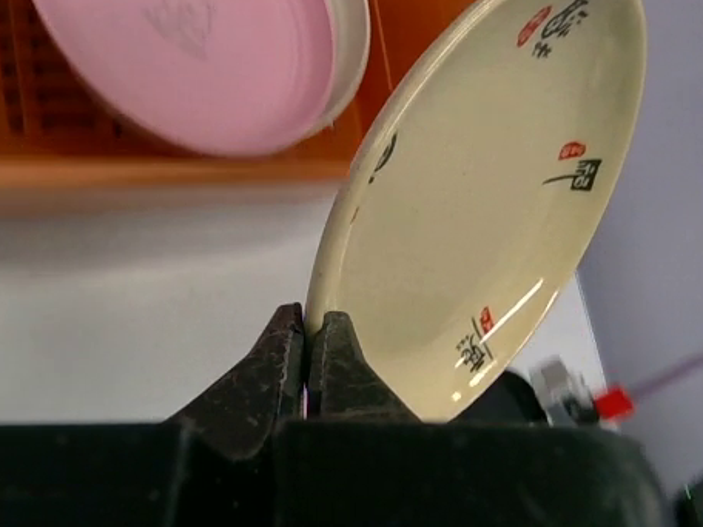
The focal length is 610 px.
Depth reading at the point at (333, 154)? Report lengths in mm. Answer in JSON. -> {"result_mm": 478}
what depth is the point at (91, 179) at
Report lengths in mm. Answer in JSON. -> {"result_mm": 221}
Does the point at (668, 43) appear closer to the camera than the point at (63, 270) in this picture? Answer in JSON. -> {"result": false}
